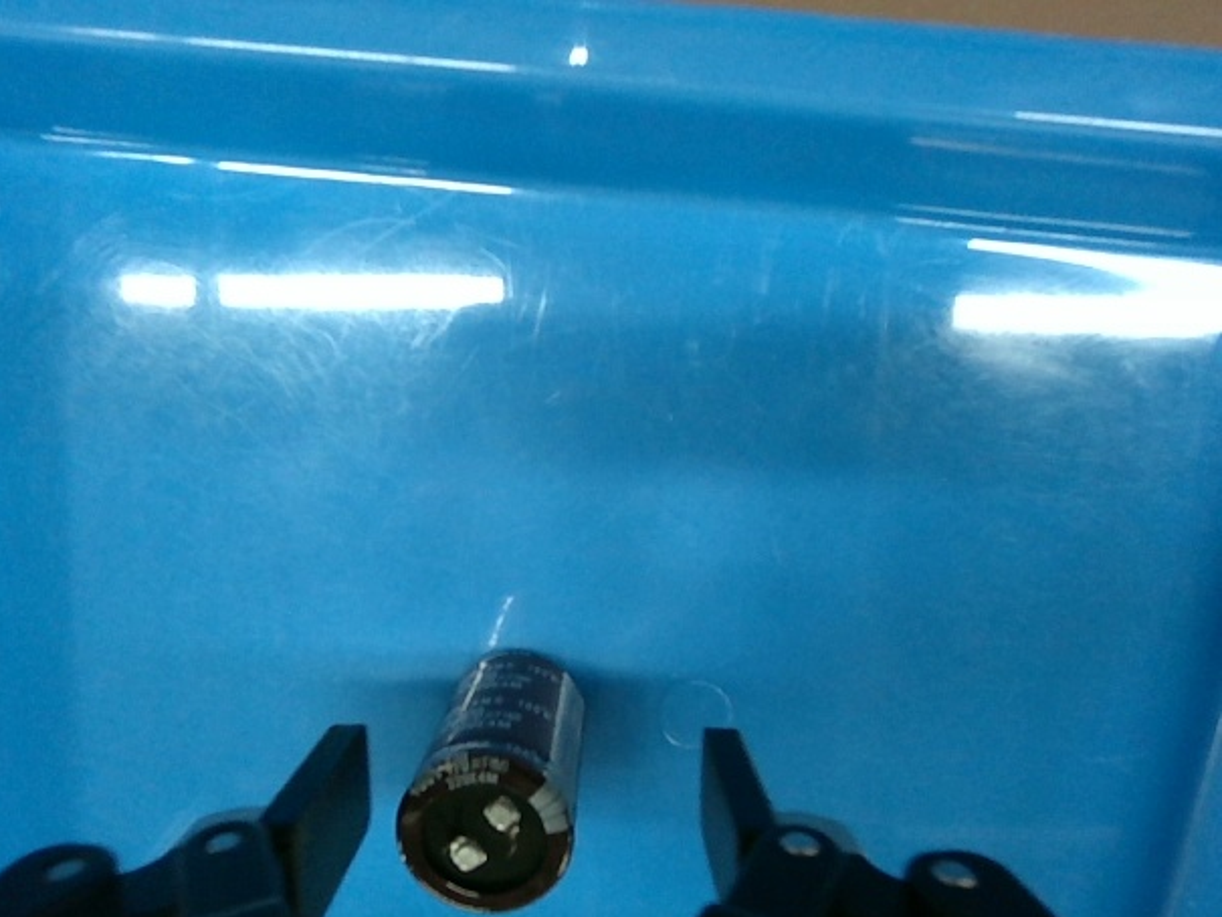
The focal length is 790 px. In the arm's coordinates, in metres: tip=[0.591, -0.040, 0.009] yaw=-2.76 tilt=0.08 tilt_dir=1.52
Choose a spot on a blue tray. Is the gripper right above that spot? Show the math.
Blue tray: at (752, 364)
Going straight down, the gripper lands at: (532, 789)
Gap right in the image: about 0.047 m
Gap up in the image: about 0.087 m
Image right, in the arm's axes = (cos(yaw), sin(yaw)) = (cos(-2.76), sin(-2.76)) = (-0.928, -0.372)
Image up, in the arm's axes = (-sin(yaw), cos(yaw)) = (0.372, -0.928)
Move = gap right * image right + gap up * image up = 0.047 * (-0.928, -0.372) + 0.087 * (0.372, -0.928) = (-0.011, -0.098) m
Target = tip + move = (0.591, -0.040) + (-0.011, -0.098) = (0.580, -0.138) m
Distance to move = sqrt((-0.011)^2 + (-0.098)^2) = 0.099 m
Lined up (within 0.02 m)? 0.099 >= 0.02, so no
